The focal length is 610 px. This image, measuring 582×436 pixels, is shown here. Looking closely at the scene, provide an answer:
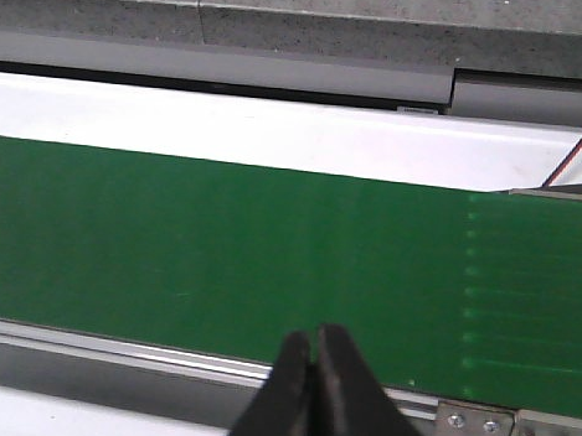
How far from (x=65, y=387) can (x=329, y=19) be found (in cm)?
34.5

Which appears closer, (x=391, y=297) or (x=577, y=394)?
(x=577, y=394)

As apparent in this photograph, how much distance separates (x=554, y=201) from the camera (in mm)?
371

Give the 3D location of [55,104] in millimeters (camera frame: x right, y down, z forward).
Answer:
(-229, -111, 604)

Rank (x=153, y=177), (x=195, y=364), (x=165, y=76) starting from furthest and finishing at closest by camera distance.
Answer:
1. (x=165, y=76)
2. (x=153, y=177)
3. (x=195, y=364)

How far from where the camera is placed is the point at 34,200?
40.1 cm

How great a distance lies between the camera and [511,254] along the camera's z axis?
343 millimetres

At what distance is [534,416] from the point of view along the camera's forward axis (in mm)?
271

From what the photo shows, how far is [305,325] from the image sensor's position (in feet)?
1.04

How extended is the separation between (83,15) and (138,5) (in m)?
0.06

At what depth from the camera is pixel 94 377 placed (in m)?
0.35

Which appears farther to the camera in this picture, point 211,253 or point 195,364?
point 211,253

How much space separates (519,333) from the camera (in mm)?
304

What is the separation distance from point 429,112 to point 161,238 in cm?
31.1

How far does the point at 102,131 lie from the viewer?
57.0cm

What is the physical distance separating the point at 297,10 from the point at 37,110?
0.27 meters

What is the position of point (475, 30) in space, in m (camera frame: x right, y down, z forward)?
(0.148, -0.151, 0.486)
